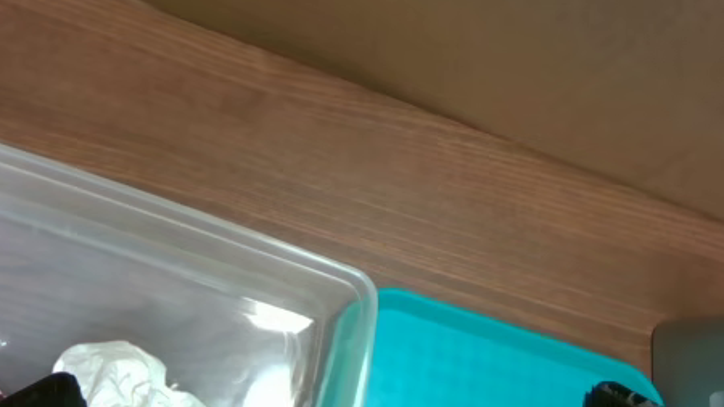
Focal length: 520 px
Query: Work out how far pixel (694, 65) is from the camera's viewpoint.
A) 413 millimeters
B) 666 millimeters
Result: A) 413 millimeters
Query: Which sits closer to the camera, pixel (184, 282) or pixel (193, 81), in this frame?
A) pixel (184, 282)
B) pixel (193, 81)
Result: A) pixel (184, 282)
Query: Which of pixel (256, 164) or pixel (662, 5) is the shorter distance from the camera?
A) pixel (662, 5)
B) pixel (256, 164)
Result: A) pixel (662, 5)
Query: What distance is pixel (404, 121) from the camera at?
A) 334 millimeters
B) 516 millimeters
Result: B) 516 millimeters
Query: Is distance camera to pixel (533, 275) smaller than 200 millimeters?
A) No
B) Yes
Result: A) No
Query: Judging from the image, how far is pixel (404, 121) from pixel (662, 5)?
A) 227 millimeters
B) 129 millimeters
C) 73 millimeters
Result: A) 227 millimeters
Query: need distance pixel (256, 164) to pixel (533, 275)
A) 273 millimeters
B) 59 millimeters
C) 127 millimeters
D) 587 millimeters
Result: A) 273 millimeters
